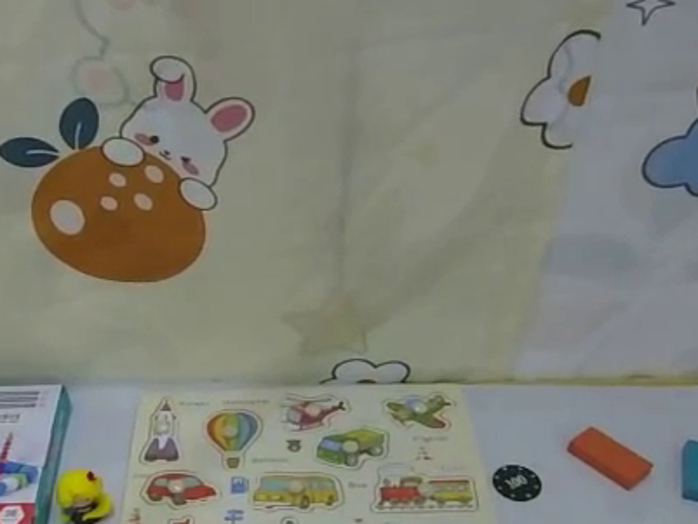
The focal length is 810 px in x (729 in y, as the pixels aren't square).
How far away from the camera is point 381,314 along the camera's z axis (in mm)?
695

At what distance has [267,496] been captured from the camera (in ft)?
2.080

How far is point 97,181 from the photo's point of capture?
23.18 inches

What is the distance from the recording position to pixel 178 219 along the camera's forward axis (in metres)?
0.607

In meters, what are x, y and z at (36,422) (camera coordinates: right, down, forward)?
(-0.264, 0.149, 0.651)

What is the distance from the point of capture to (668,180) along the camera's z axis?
2.133 ft

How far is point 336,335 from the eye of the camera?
710 millimetres

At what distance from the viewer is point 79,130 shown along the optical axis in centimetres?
56.2

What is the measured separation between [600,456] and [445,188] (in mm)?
282

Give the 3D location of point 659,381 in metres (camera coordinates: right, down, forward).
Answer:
(0.289, 0.127, 0.795)

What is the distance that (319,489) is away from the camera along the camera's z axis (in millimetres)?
642

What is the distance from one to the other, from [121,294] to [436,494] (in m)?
0.315

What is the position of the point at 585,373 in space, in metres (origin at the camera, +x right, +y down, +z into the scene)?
(0.217, 0.116, 0.777)

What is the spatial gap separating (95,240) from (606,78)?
382 millimetres

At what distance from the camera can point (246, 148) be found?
56.7cm
